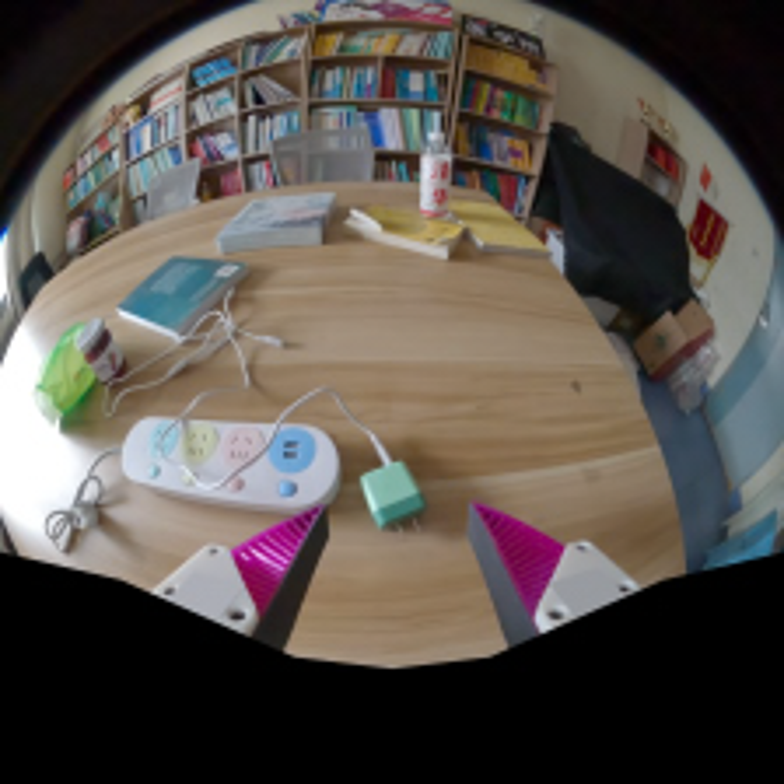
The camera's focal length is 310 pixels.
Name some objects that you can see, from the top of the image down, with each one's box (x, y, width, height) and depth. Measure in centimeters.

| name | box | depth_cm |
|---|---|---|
| white spray bottle | [420, 116, 32, 101] | 46.3 |
| gray chair | [270, 126, 104, 60] | 107.2 |
| gray book | [217, 192, 119, 64] | 47.8 |
| yellow book | [452, 200, 98, 59] | 58.3 |
| yellow book | [346, 206, 120, 53] | 51.5 |
| teal book | [119, 256, 129, 84] | 38.2 |
| white cable | [102, 287, 182, 129] | 33.7 |
| white power strip | [122, 416, 218, 95] | 22.5 |
| green charger | [360, 462, 64, 66] | 22.4 |

